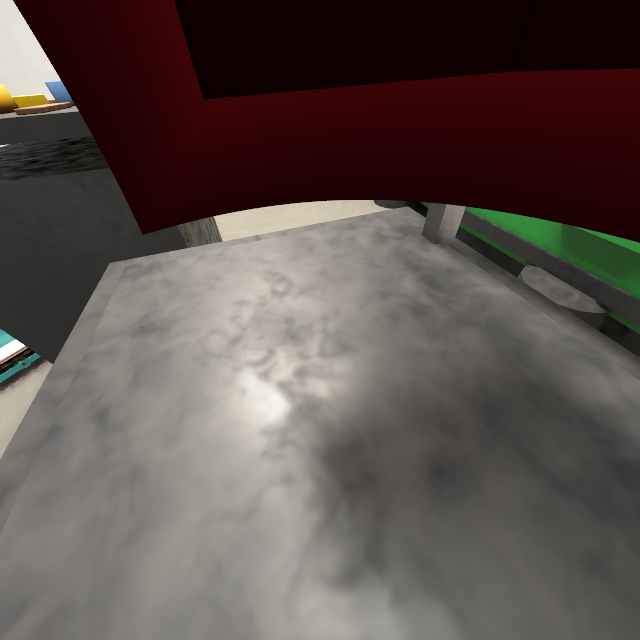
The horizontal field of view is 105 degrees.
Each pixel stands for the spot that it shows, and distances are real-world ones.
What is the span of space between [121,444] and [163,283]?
19.3 centimetres

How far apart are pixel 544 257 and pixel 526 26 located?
1527mm

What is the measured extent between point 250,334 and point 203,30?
18.8cm

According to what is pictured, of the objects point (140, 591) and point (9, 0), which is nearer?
point (140, 591)

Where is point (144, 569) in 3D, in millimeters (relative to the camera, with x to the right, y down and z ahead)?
(-89, 126, 124)

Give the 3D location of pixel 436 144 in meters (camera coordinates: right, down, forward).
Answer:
(0.014, -0.020, 0.028)

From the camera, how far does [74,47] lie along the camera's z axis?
1.3cm

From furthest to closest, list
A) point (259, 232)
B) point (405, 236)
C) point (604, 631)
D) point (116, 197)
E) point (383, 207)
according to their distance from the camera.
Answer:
point (383, 207) > point (259, 232) > point (116, 197) > point (405, 236) > point (604, 631)

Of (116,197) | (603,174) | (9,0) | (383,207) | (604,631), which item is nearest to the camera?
(603,174)

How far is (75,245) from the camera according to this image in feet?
2.21

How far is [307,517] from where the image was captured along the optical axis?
135mm

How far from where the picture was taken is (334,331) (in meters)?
0.23

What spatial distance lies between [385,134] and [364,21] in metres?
0.14

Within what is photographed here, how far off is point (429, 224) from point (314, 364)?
0.839 ft

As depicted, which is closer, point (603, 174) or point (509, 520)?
point (603, 174)

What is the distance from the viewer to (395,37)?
0.405 ft

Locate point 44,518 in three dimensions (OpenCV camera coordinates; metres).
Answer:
(-0.159, 0.114, 0.141)

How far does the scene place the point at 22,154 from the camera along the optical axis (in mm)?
787

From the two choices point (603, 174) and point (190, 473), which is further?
point (190, 473)

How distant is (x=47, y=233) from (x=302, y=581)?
944 mm

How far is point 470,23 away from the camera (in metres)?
0.13

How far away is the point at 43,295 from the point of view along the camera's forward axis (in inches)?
28.99

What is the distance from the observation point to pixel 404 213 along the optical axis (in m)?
0.41
